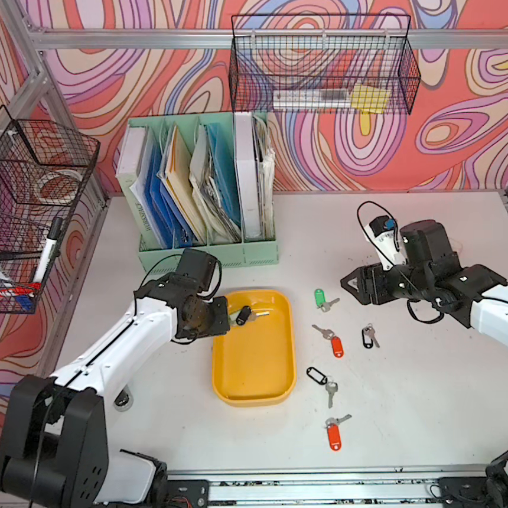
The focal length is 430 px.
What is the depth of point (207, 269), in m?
0.72
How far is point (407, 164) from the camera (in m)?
1.21
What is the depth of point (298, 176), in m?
1.23
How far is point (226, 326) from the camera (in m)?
0.78
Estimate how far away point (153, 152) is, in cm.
100.0
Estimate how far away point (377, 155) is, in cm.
118.1
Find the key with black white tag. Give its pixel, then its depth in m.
(312, 372), 0.903 m
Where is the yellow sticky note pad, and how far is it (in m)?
(364, 97), 0.931 m
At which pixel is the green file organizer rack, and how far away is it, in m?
(199, 187), 0.933 m
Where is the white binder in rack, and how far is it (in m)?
(247, 175), 0.954 m
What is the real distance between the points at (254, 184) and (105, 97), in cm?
42.0
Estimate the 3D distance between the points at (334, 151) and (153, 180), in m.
0.49
